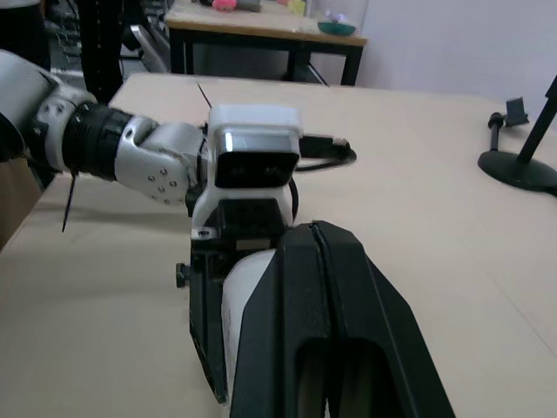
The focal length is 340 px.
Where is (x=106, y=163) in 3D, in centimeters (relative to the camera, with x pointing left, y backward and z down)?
(12.9, -25.0, -3.4)

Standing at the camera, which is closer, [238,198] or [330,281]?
[330,281]

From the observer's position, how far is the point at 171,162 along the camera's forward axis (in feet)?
0.779

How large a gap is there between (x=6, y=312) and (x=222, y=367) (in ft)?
0.553

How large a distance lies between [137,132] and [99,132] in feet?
0.092

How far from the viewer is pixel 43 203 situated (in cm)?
31.0

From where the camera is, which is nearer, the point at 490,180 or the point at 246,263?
the point at 246,263

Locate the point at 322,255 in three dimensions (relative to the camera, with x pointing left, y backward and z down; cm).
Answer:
(-0.9, -7.2, 1.0)

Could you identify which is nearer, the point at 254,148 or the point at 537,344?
the point at 254,148

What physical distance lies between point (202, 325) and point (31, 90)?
217mm

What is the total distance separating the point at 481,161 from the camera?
0.480m

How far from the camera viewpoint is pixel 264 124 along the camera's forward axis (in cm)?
15.9

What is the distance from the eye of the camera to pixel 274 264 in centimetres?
7.2

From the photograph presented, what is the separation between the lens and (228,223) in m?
0.182

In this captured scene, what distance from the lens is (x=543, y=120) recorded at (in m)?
0.444

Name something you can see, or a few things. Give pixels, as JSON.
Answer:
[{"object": "case", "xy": [245, 300]}]

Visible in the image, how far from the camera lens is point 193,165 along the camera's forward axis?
0.794ft

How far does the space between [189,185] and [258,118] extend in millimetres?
107
